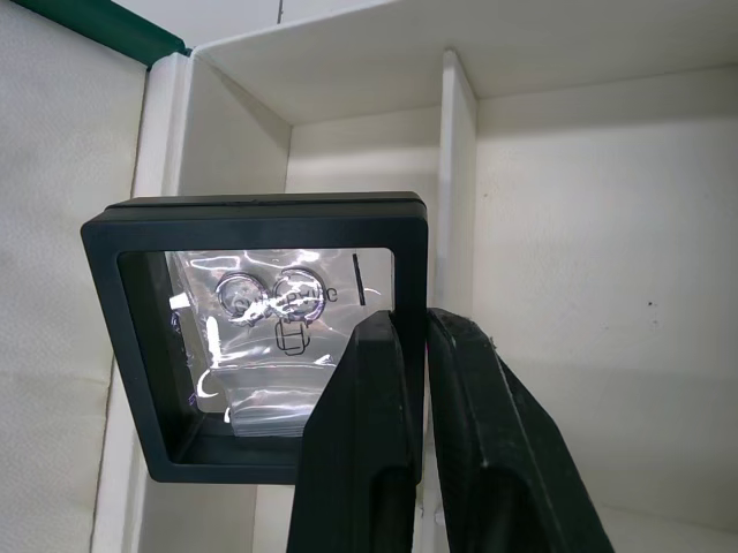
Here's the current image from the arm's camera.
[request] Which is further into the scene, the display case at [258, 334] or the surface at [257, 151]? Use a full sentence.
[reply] Comparing the surface at [257, 151] and the display case at [258, 334], the more distant object is the surface at [257, 151].
